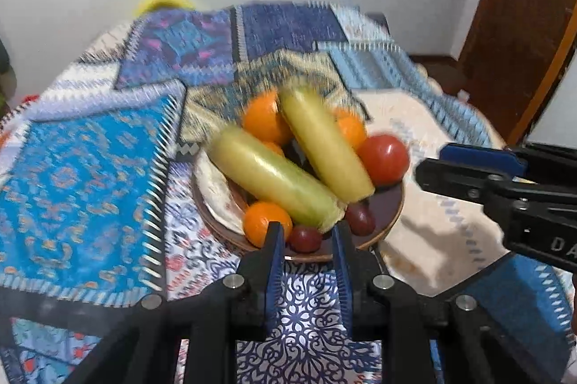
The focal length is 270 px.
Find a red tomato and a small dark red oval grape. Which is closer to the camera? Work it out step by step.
Red tomato: pixel (384, 157), depth ≈ 22.6 cm
Small dark red oval grape: pixel (305, 239), depth ≈ 17.6 cm
Comparison: 17.6 < 22.6
Closer to the camera: small dark red oval grape
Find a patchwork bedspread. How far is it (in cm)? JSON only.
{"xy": [81, 219], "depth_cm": 18.0}
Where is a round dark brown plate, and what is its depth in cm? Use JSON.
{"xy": [387, 201], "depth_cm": 22.8}
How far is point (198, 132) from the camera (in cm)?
29.8
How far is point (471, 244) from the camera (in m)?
0.23
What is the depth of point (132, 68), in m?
0.34
